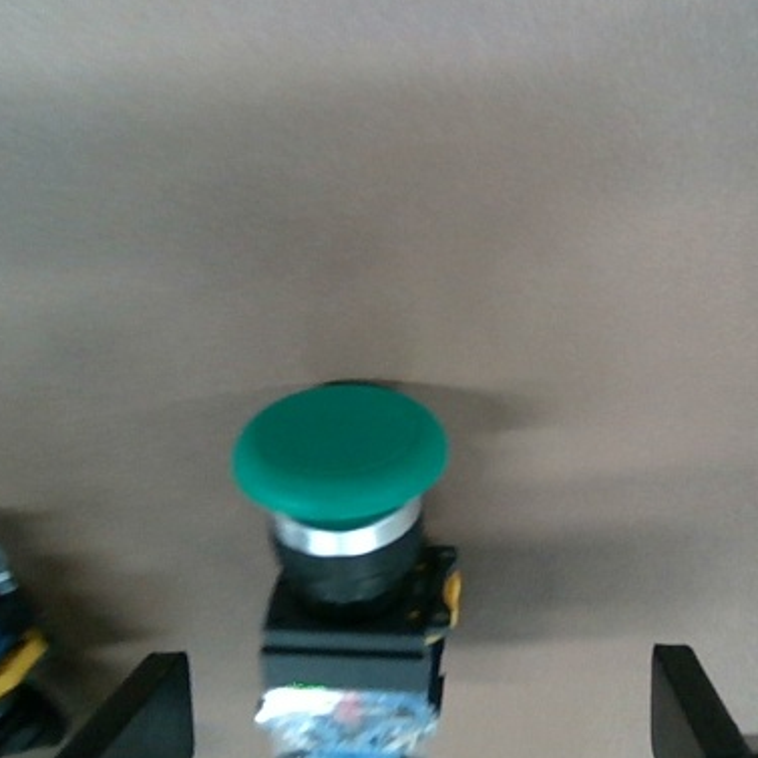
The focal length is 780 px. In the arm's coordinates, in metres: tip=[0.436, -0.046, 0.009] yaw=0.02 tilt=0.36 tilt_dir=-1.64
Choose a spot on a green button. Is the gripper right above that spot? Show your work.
Green button: at (342, 565)
Where the gripper would land: (425, 665)
Error right in the image ~ -0.013 m
Error up in the image ~ 0.034 m
Image right, in the arm's axes = (cos(yaw), sin(yaw)) = (cos(0.02), sin(0.02)) = (1.000, 0.020)
Image up, in the arm's axes = (-sin(yaw), cos(yaw)) = (-0.020, 1.000)
Move = error right * image right + error up * image up = -0.013 * (1.000, 0.020) + 0.034 * (-0.020, 1.000) = (-0.014, 0.034) m
Target = tip + move = (0.436, -0.046) + (-0.014, 0.034) = (0.422, -0.012) m
Distance to move = sqrt((-0.014)**2 + 0.034**2) = 0.037 m
Lined up (within 0.02 m)? 0.037 >= 0.02, so no
